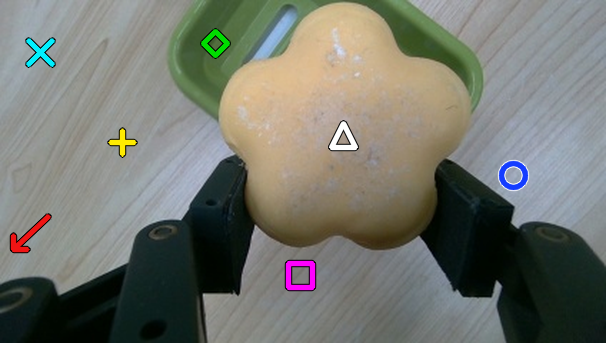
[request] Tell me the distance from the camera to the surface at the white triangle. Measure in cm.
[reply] 7.7 cm.
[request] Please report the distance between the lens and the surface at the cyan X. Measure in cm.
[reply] 18.7 cm.
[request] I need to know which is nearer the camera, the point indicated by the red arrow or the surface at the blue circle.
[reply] The surface at the blue circle.
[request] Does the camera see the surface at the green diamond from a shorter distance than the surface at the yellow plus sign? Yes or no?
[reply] Yes.
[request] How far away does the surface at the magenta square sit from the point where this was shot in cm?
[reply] 18.1 cm.
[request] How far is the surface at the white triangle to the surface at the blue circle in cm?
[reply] 14.1 cm.
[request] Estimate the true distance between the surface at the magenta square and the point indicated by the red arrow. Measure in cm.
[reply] 18.8 cm.
